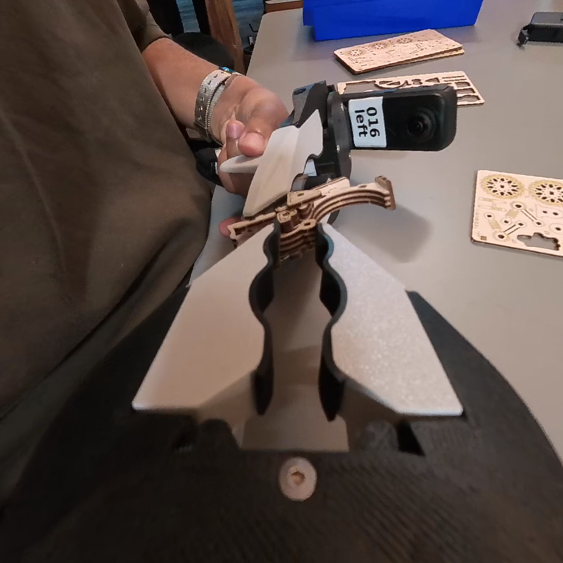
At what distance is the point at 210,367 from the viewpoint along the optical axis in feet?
0.24

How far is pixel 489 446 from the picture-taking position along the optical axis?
5.9cm

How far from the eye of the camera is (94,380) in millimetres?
73

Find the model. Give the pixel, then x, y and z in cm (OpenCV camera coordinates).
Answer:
(335,202), at (2.8, -4.1, 16.1)

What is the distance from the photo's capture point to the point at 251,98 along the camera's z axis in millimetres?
248

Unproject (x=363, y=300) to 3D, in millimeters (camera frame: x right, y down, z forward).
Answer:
(23, 5, 90)

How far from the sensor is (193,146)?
1.083 ft

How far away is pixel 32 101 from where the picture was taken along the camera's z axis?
0.18m

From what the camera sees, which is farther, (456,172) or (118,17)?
(456,172)

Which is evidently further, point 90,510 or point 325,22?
point 325,22

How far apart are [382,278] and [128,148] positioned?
23.3cm

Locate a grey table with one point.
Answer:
(533, 339)

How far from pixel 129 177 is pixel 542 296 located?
0.30m

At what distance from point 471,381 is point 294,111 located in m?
0.18

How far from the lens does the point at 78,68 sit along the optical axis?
208 millimetres

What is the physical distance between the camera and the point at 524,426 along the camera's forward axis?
61 millimetres

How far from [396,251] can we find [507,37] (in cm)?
47.4

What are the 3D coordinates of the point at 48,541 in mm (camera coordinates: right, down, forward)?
(-31, 34, 49)

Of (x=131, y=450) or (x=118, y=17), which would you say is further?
(x=118, y=17)
